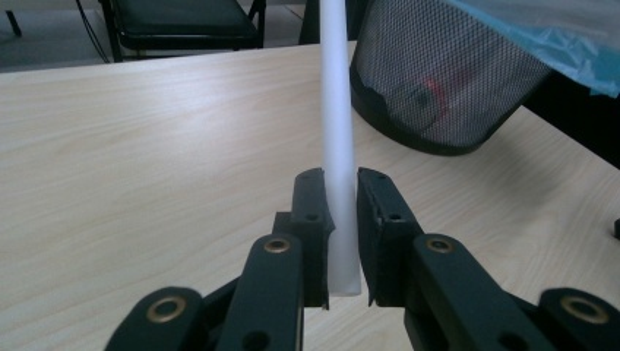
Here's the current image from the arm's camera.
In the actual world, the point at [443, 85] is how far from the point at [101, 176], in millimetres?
295 mm
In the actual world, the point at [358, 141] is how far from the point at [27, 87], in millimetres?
302 mm
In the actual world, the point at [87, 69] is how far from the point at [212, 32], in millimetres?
706 mm
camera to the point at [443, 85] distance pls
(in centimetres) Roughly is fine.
29 cm
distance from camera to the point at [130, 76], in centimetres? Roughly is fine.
31 cm
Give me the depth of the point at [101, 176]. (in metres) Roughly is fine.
0.23 m
